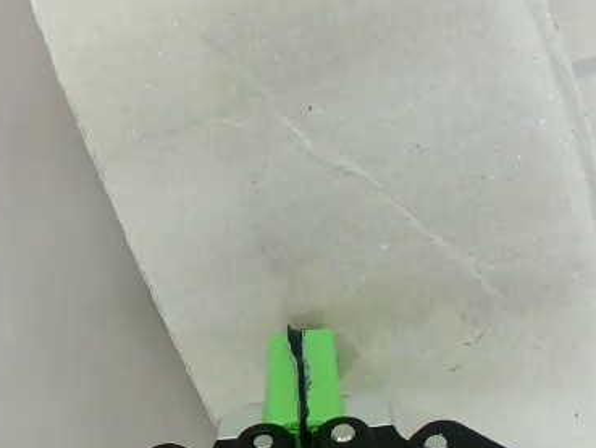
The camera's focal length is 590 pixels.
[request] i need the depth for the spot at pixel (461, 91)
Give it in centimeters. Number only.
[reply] 12.6
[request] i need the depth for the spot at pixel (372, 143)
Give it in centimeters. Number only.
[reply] 13.6
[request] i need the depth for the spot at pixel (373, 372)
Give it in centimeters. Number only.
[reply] 15.6
